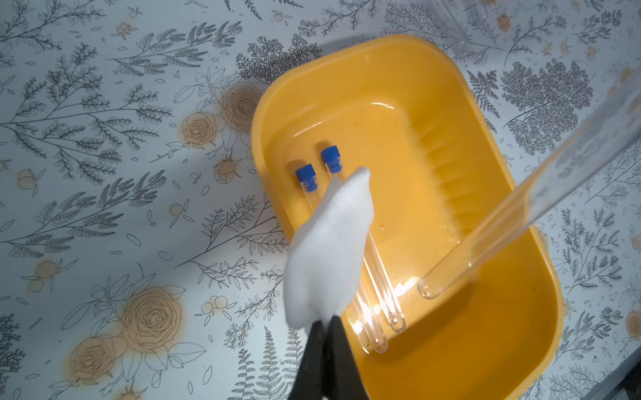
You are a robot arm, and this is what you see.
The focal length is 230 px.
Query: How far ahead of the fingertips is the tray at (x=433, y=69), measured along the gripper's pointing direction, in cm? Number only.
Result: 13.3
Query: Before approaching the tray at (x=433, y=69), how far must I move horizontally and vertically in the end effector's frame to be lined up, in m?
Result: right 0.084, then up 0.093
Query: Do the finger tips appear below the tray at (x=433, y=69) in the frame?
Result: yes
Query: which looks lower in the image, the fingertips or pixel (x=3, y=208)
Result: the fingertips
